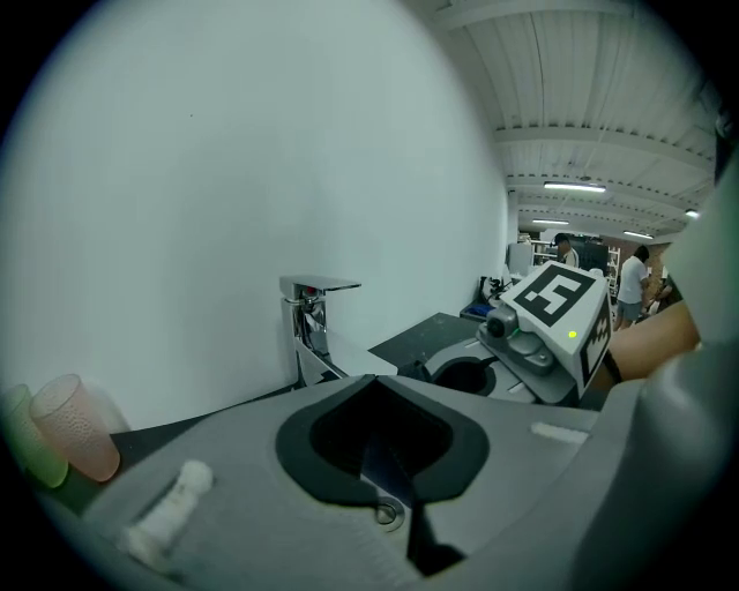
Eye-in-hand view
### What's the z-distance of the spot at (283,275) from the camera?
That's 22.3 cm.

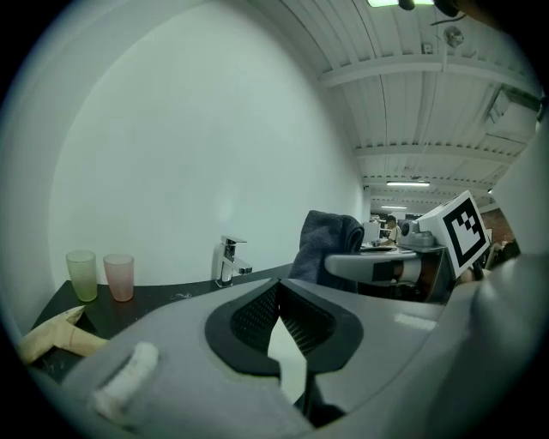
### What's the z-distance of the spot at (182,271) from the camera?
That's 33.9 cm.

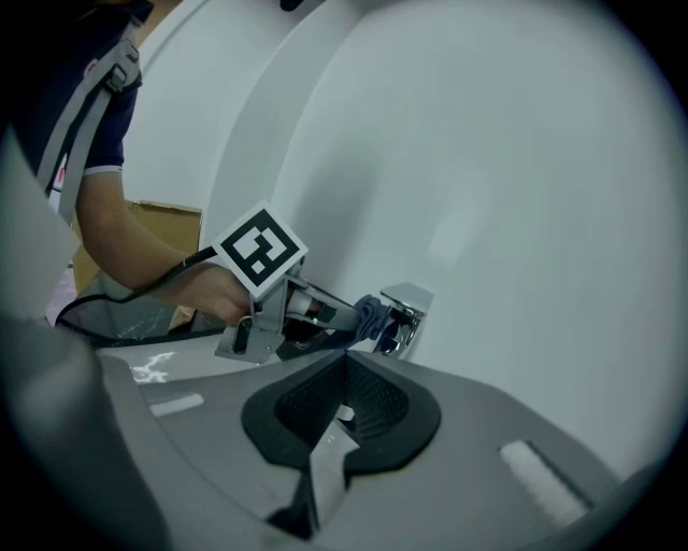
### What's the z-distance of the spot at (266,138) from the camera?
That's 40.2 cm.

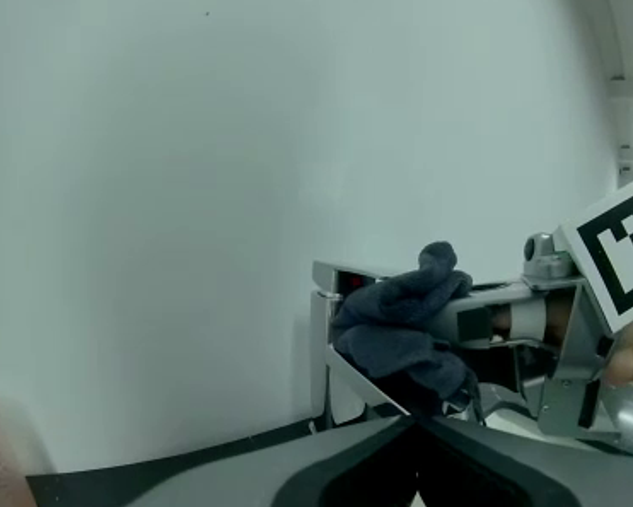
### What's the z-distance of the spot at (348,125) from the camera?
That's 26.2 cm.

